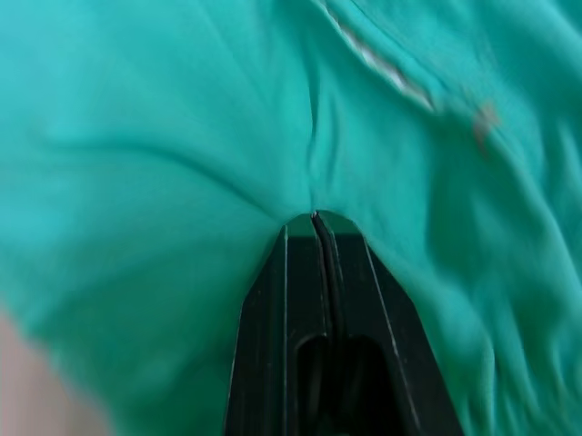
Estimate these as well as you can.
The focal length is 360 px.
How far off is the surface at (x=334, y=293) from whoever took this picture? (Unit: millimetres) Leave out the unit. 63
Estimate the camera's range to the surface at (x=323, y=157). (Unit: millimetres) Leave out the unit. 100
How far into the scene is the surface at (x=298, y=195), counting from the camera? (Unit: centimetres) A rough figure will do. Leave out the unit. 10
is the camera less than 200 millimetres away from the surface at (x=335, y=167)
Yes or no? yes
